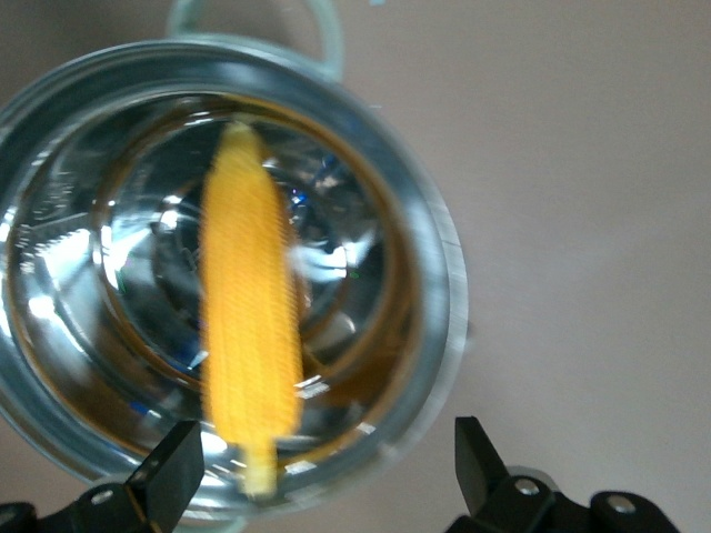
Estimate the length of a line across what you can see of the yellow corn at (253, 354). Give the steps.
True size ≈ 21.2 cm
Edges: (253, 131), (253, 498)
Size in the image = 498 − 131 = 367 px
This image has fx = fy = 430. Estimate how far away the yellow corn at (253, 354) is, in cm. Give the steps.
Depth = focal length × true size ÷ size in the image = 430 × 21.2 ÷ 367 = 24.8 cm
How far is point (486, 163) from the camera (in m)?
0.322
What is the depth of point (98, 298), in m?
0.289
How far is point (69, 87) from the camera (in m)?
0.179
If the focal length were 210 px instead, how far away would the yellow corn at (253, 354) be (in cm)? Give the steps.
Depth = focal length × true size ÷ size in the image = 210 × 21.2 ÷ 367 = 12.1 cm
